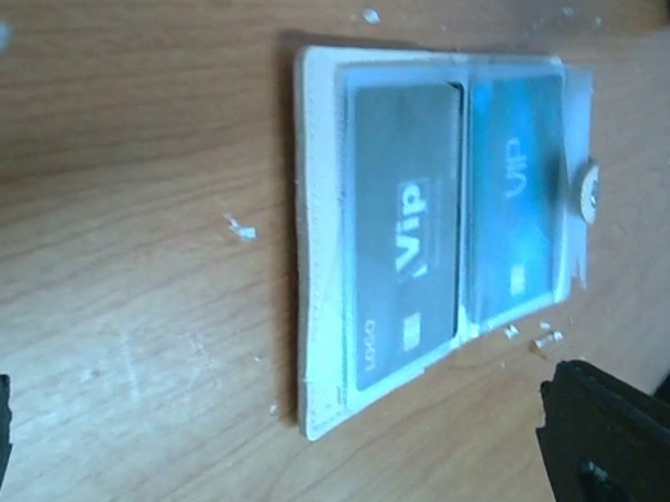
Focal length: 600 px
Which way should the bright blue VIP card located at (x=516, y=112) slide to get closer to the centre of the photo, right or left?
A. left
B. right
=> A
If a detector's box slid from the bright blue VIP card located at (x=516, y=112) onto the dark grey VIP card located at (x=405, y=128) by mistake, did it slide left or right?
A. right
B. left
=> B
